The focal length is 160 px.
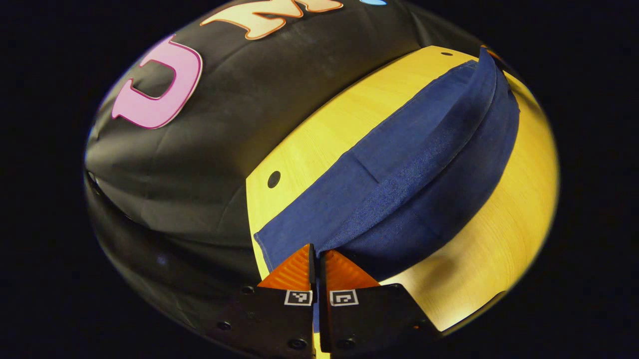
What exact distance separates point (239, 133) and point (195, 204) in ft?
1.298

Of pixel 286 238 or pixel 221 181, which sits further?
pixel 221 181

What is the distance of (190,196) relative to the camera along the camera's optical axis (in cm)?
48.1

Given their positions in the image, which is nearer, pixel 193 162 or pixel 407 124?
pixel 407 124

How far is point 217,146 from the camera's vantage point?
1.335ft

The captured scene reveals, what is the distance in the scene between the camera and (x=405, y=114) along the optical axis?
267 millimetres

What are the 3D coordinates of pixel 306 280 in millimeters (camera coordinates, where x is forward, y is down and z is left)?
(80, 68, 8)

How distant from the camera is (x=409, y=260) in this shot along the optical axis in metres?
0.163

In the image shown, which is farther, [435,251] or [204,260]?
[204,260]

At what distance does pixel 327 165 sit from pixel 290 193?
0.119 m

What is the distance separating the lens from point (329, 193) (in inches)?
11.71

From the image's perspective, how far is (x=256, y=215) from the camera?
432 mm

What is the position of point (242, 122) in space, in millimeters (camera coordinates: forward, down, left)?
(391, -194, 218)

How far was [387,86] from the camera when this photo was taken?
13.78 inches

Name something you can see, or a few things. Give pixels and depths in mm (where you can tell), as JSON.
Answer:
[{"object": "jeans", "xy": [400, 174]}, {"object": "wooden worktop", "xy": [319, 134], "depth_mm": 422}, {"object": "black cloth wall", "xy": [224, 114], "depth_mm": 338}]

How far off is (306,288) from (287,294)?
15mm

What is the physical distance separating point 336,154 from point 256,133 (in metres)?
0.274

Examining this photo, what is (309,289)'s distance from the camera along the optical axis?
0.071 metres
